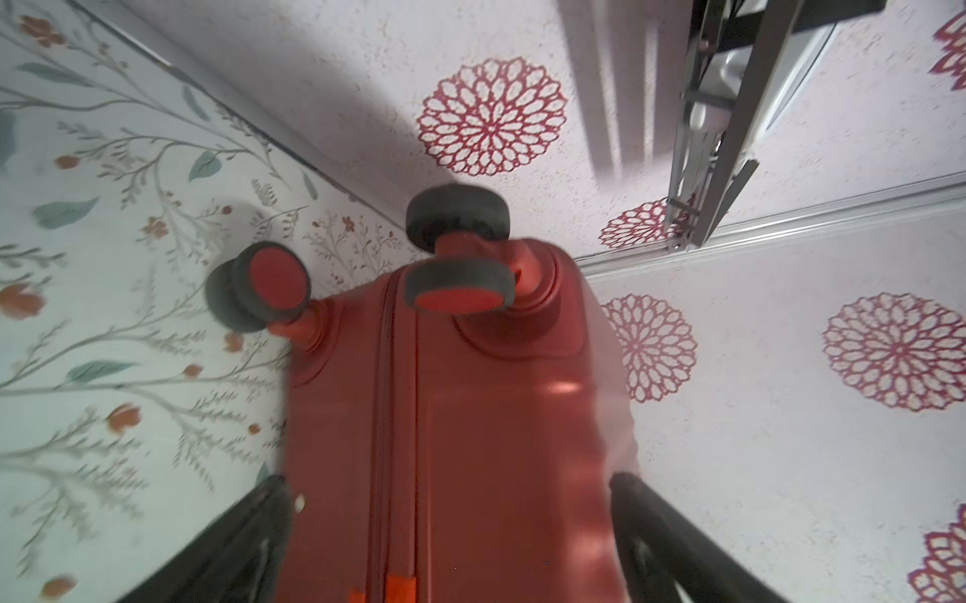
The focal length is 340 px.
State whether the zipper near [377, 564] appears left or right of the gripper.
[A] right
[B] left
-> [B] left
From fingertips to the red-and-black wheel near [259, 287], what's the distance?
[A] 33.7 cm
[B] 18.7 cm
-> [B] 18.7 cm
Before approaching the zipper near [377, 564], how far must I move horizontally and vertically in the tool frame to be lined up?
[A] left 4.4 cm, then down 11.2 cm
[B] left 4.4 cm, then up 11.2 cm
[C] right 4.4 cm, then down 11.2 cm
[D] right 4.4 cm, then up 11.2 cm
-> [A] left 4.4 cm, then down 11.2 cm
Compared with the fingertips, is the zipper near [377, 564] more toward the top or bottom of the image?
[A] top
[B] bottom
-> [B] bottom
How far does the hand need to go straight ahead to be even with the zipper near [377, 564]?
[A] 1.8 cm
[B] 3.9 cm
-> [B] 3.9 cm
